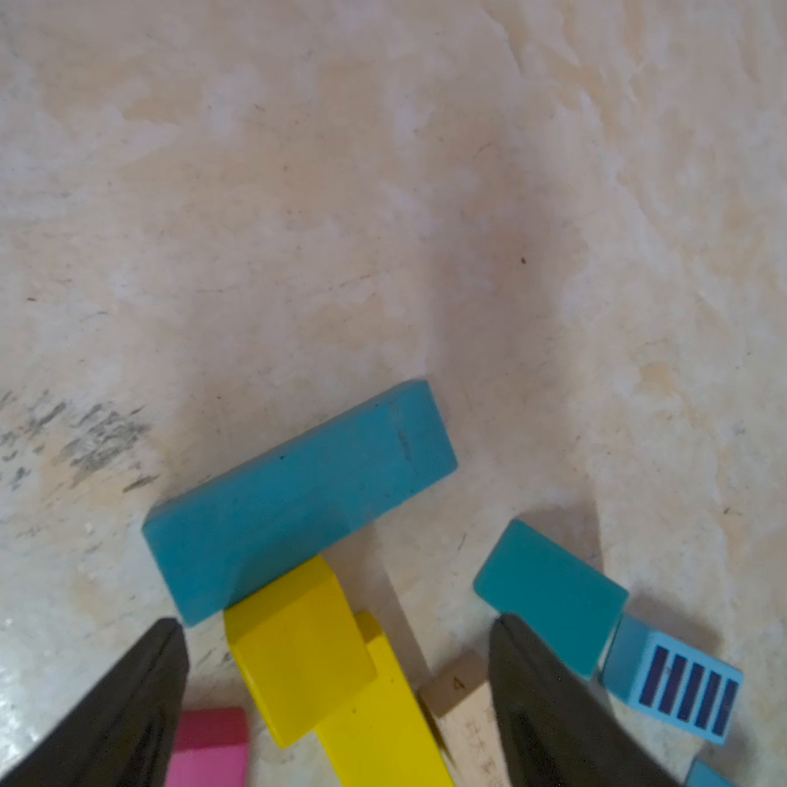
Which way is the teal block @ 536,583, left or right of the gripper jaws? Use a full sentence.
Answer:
The teal block @ 536,583 is positioned to the gripper's right.
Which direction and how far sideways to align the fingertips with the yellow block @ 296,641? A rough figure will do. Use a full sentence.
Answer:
The arm's lateral step to align the jaws with the yellow block @ 296,641 is 1 centimetre to the left.
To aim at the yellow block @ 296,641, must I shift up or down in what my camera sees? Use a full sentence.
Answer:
In the wrist camera image, pointing straight at the yellow block @ 296,641 requires the gripper to move down.
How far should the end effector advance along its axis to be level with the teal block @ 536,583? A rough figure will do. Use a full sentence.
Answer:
Projected onto the approach axis, the distance from the fingertips to the teal block @ 536,583 comes to 4 centimetres.
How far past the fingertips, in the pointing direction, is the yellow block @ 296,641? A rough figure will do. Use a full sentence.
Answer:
The approach depth from the fingertips to the yellow block @ 296,641 is about 1 centimetre.
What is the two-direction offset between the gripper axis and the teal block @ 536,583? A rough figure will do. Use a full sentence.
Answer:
The alignment correction needed for the teal block @ 536,583 in the gripper frame is 7 centimetres right and 4 centimetres down.
